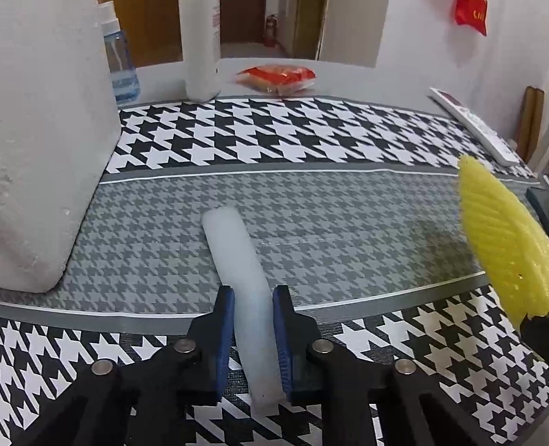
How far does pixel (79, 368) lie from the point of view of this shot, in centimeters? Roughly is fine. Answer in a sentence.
Pixel (79, 368) has a depth from the camera of 9 cm.

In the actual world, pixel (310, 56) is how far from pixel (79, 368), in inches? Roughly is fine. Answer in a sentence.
Measured point to point, pixel (310, 56) and pixel (79, 368) are 112 in apart.

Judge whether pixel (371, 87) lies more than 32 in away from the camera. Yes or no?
no

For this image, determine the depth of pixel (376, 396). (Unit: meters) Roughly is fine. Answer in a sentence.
The camera is separated from pixel (376, 396) by 0.06 m.

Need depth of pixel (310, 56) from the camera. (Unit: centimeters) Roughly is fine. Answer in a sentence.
From the viewpoint of this photo, pixel (310, 56) is 233 cm away.

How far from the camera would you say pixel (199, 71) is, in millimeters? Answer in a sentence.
The camera is separated from pixel (199, 71) by 232 mm.

